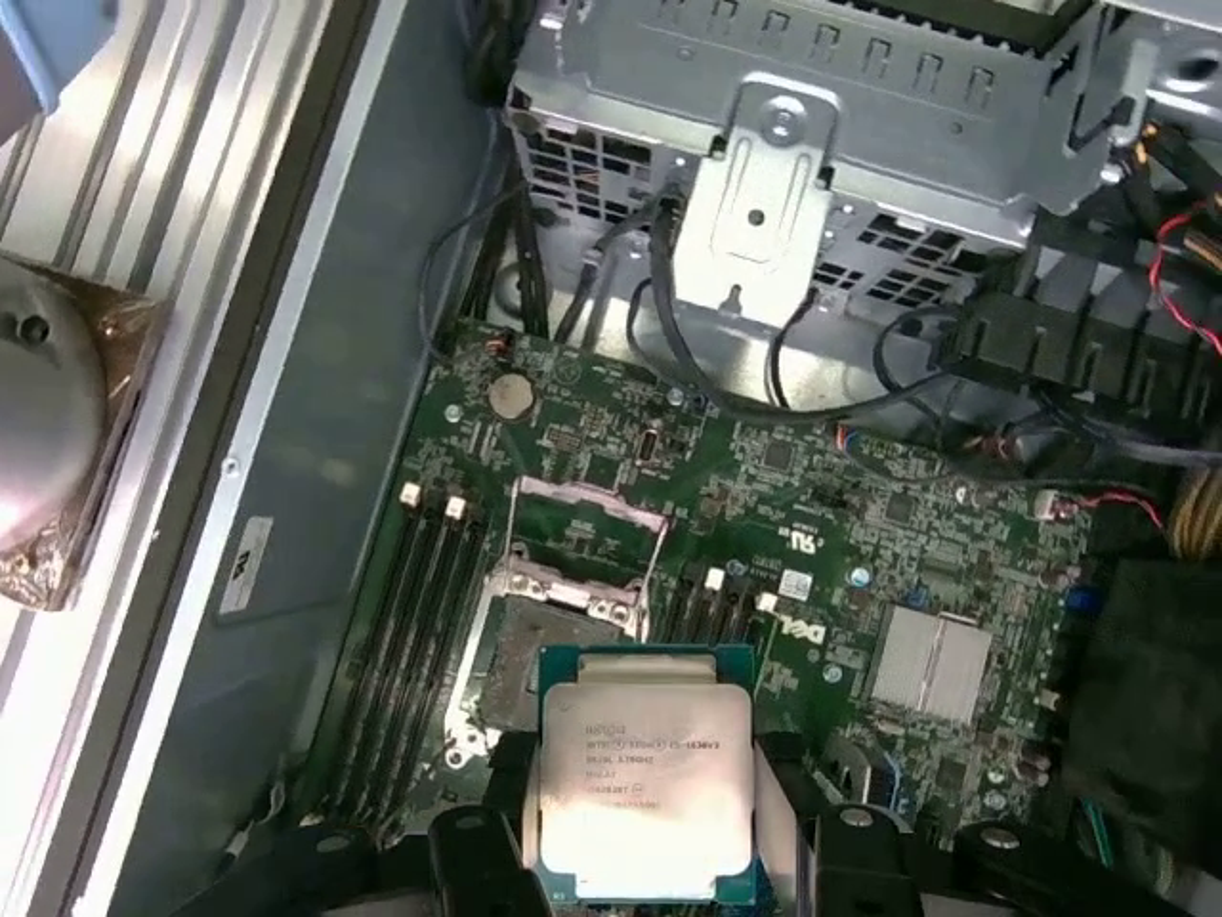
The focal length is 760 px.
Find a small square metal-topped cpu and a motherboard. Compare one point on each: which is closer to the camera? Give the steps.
Small square metal-topped cpu: at (646, 778), depth: about 15.2 cm
Motherboard: at (579, 501), depth: about 34.0 cm
Compare the depths: 15.2 < 34.0
Answer: small square metal-topped cpu
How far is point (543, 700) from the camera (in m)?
0.156
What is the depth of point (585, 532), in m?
0.339
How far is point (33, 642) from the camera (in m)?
0.364
